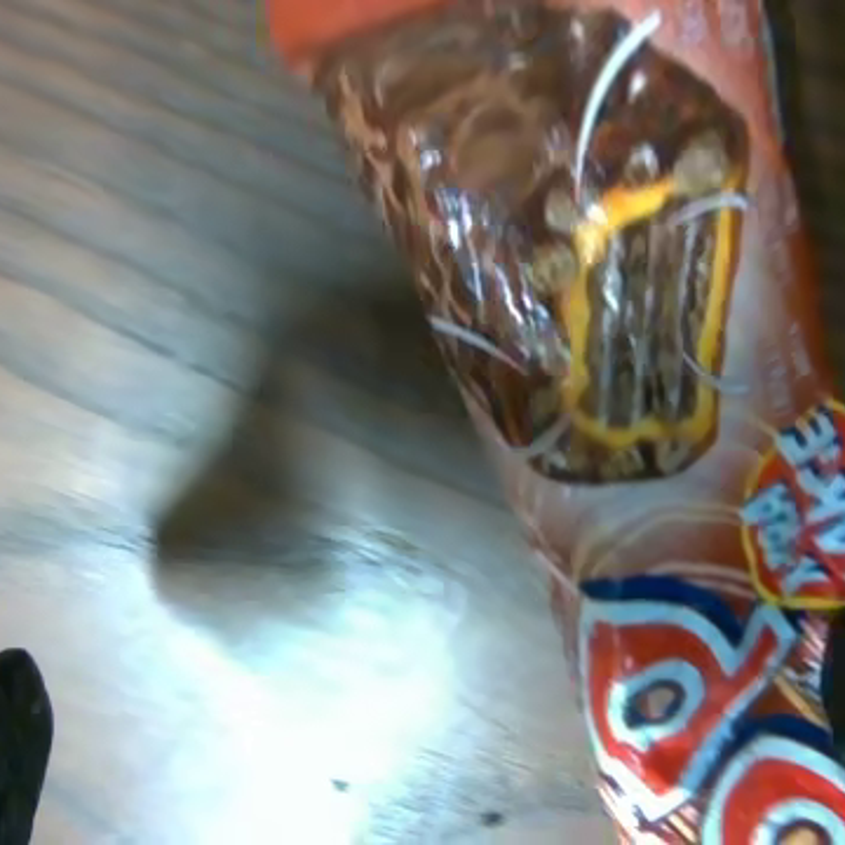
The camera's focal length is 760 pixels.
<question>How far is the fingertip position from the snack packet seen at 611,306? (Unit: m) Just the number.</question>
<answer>0.054</answer>
